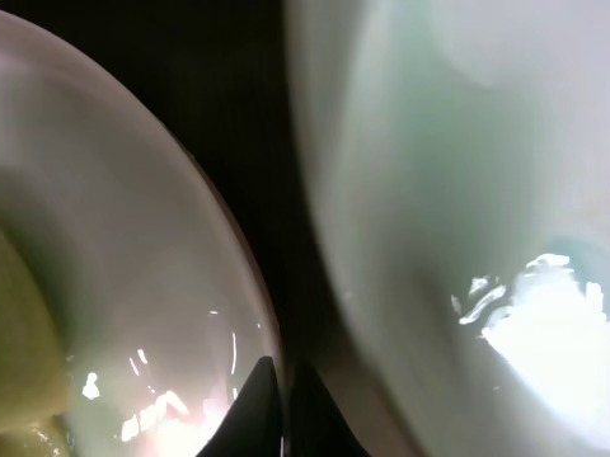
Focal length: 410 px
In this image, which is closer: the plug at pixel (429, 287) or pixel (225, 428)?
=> Not in the image
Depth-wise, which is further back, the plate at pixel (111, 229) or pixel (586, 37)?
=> plate at pixel (111, 229)
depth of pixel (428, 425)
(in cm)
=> 10.6
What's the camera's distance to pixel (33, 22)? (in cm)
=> 10.9
